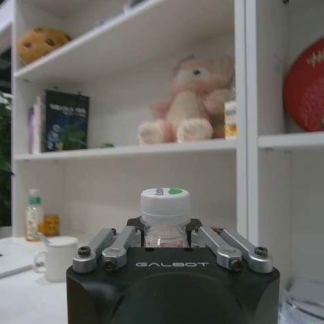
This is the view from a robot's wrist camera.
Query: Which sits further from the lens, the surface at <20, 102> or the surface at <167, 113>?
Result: The surface at <20, 102>
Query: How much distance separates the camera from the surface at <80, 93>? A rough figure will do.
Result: 119 centimetres
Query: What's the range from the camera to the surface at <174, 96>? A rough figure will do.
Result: 76 centimetres
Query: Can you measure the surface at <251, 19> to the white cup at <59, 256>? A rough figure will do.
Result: 68 centimetres
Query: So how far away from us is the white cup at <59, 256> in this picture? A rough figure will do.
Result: 67 centimetres
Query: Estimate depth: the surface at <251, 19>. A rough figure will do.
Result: 48 centimetres
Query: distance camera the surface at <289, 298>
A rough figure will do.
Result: 50 centimetres
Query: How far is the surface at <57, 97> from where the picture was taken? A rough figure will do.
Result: 106 centimetres
